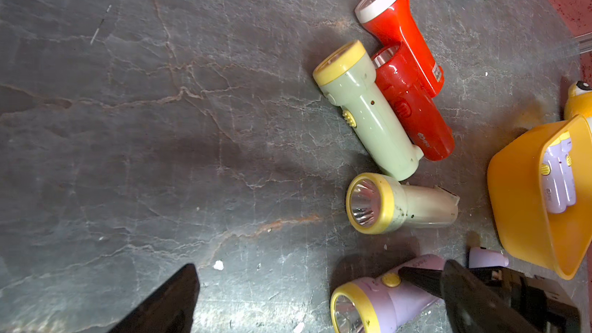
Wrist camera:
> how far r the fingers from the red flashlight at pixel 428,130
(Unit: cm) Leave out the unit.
18.7
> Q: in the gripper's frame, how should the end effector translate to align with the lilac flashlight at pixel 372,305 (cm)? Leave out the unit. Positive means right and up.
(3.7, -9.0)
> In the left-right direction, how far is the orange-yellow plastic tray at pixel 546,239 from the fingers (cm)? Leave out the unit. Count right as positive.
26.4
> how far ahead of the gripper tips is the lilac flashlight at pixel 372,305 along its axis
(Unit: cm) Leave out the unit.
4.1
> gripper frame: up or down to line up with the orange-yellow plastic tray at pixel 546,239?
down
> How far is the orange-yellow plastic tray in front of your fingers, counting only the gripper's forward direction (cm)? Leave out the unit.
14.1
